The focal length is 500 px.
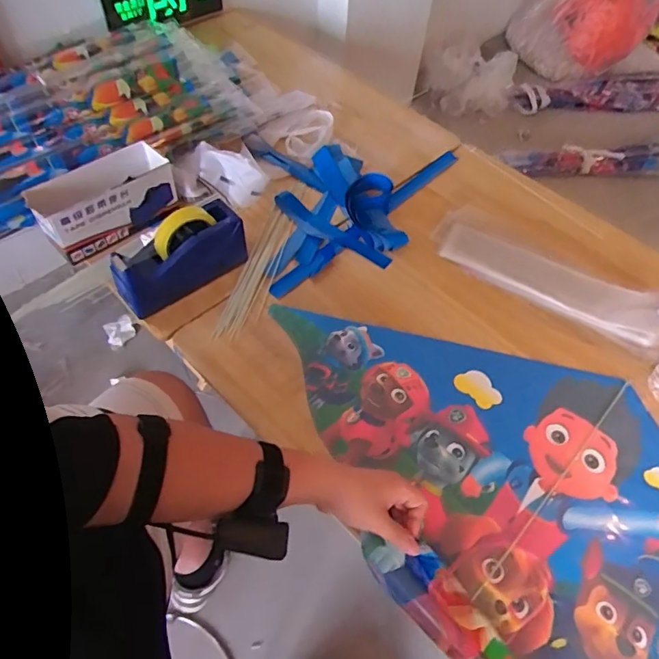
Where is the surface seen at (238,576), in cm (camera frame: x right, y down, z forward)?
(-18.2, 49.2, 98.6)

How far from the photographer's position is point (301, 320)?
2.535 ft

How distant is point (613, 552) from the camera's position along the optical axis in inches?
23.84

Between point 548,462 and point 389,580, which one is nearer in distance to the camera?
point 389,580

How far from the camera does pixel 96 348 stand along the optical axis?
1301mm

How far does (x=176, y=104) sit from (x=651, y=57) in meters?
2.293

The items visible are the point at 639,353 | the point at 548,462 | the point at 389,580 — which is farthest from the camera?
the point at 639,353

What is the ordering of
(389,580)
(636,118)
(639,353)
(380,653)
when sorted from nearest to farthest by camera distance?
(389,580), (639,353), (380,653), (636,118)

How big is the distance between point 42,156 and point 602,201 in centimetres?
173.4

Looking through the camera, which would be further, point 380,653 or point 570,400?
point 380,653

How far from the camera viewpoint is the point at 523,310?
32.31 inches

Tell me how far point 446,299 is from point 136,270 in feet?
1.593

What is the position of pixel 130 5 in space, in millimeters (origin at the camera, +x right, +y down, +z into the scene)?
(-427, -697, 1066)

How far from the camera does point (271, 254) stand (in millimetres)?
841

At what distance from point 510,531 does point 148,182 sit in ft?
2.383

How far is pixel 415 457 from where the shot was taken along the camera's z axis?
2.156ft

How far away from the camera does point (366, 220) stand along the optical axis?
91.2 cm

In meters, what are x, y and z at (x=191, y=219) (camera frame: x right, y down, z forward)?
(-0.199, -0.159, 0.717)

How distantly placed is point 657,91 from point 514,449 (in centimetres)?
220.1

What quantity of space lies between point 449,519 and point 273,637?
0.565 meters

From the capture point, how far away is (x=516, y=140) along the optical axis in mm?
1883

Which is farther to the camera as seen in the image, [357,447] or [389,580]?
[357,447]

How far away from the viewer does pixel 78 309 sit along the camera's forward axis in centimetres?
131.0
